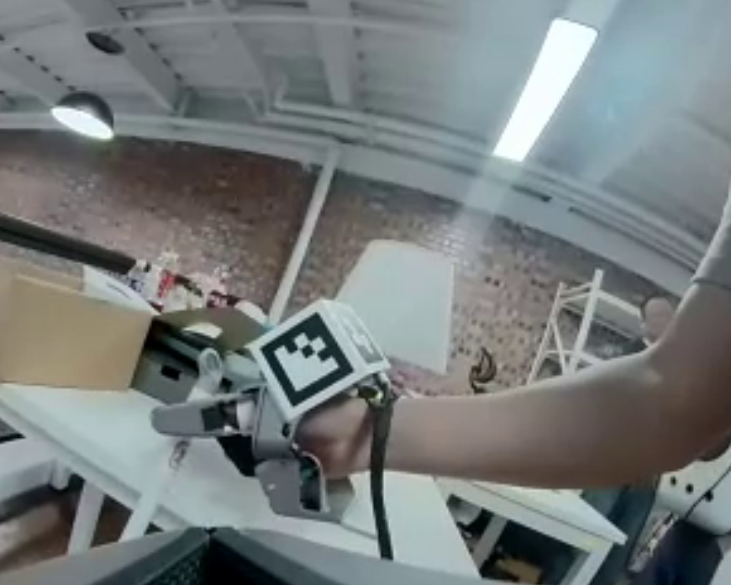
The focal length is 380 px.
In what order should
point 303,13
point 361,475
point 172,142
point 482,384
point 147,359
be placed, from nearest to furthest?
1. point 147,359
2. point 361,475
3. point 482,384
4. point 303,13
5. point 172,142

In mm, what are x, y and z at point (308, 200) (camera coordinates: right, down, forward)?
(-489, -855, 3565)

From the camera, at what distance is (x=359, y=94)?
10.865 feet

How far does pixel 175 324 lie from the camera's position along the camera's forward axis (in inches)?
21.97

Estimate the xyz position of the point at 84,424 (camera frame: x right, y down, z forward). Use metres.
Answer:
(-0.308, 0.150, 0.332)

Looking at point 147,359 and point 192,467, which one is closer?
point 192,467

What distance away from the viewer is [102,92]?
3.894m

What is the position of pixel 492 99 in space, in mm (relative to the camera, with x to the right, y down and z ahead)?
(1040, -1452, 3013)

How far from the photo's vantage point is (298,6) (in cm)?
243.4

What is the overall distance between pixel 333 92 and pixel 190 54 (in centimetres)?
147.0

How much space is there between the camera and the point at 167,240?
3.501 meters

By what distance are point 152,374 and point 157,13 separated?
11.152 feet

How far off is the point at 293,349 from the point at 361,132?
10.767ft

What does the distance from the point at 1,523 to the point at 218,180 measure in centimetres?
348.3

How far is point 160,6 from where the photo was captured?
243.2 centimetres

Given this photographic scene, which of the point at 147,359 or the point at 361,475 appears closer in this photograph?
the point at 147,359

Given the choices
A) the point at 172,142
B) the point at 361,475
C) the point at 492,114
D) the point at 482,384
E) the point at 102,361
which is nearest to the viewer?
the point at 102,361

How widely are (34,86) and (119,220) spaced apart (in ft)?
7.446

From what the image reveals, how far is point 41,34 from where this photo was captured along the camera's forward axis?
8.529ft

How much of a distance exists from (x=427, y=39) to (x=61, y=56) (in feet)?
12.496

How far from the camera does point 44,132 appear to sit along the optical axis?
3762mm

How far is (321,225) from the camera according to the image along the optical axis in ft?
11.538

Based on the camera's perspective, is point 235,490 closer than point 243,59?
Yes
